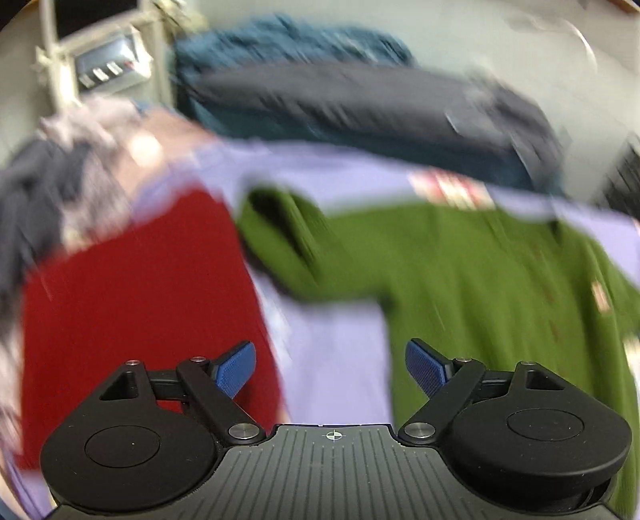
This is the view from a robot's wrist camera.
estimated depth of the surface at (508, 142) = 595 mm
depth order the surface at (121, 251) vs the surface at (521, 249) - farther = the surface at (521, 249)
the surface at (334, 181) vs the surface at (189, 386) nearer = the surface at (189, 386)
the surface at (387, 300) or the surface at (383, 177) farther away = the surface at (383, 177)
